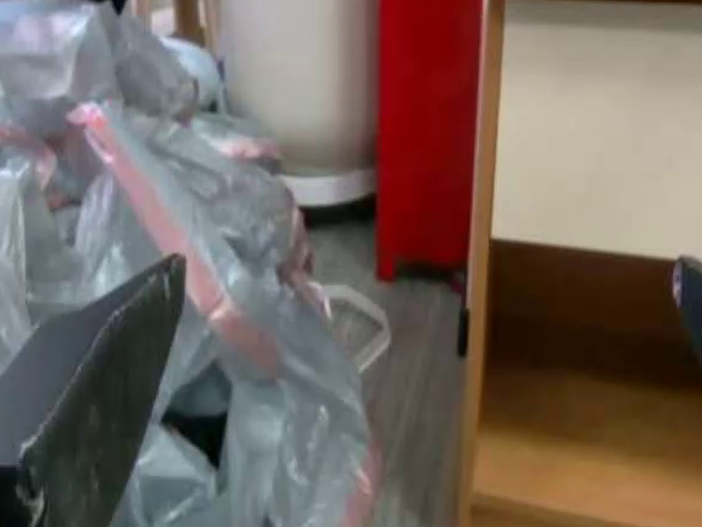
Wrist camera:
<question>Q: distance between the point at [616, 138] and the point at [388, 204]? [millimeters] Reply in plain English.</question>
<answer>distance from the point at [616, 138] to the point at [388, 204] is roughly 608 millimetres</answer>
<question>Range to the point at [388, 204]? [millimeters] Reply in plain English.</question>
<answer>The camera is separated from the point at [388, 204] by 1028 millimetres.</answer>
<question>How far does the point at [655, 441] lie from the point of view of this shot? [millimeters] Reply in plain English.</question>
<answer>The point at [655, 441] appears at a camera distance of 635 millimetres.</answer>
